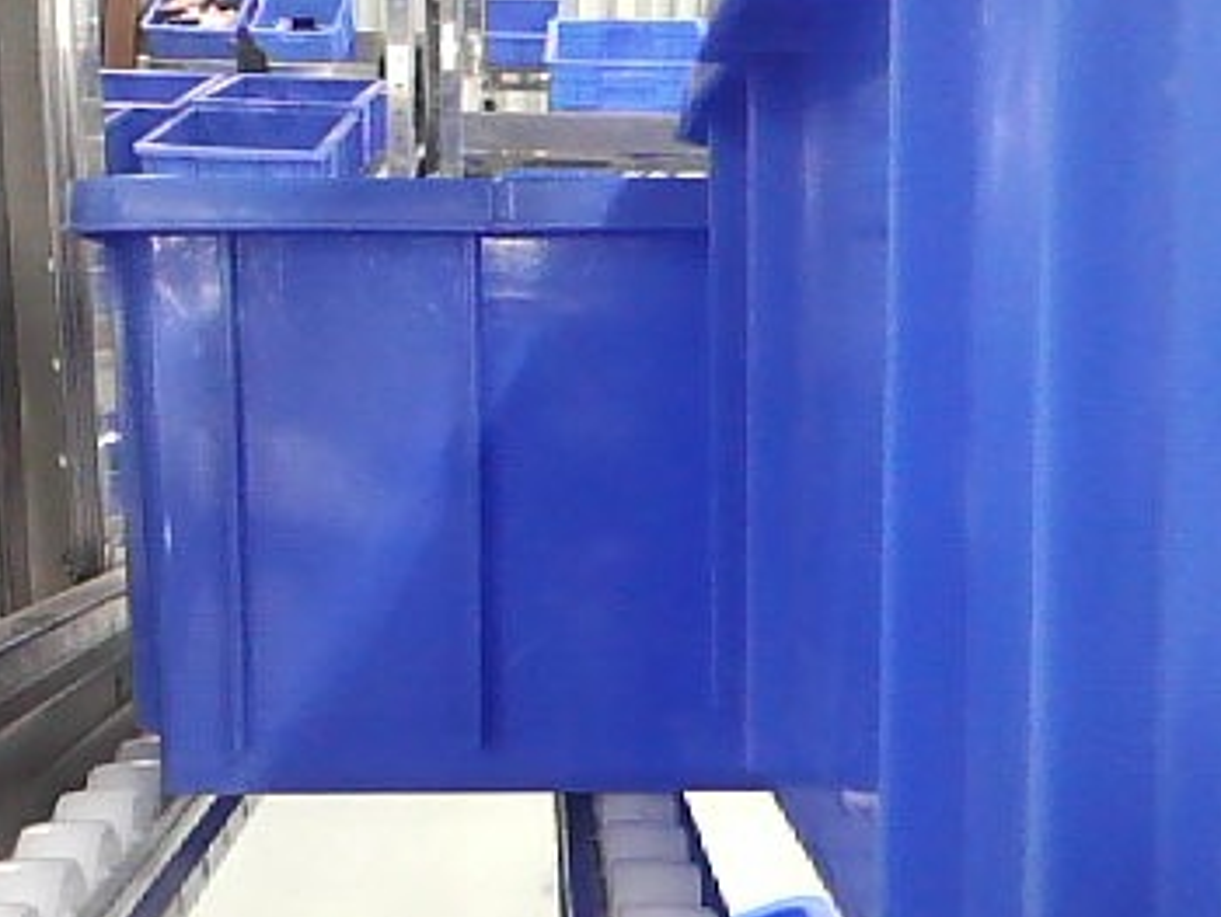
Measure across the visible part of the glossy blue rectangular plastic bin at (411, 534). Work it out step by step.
Physical size ≈ 17.5 cm
Edges: (407, 182), (415, 785)
Size in pixels = √((415 − 407)² + (785 − 182)²) = 603 px
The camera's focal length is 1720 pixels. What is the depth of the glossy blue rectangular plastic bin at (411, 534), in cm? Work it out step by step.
Depth = focal length × physical size / size in pixels = 1720 × 17.5 / 603 = 49.9 cm
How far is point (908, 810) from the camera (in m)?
0.241
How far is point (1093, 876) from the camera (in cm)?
18.5
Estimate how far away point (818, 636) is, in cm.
37.4
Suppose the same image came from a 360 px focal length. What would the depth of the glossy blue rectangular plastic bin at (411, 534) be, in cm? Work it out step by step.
Depth = focal length × physical size / size in pixels = 360 × 17.5 / 603 = 10.4 cm
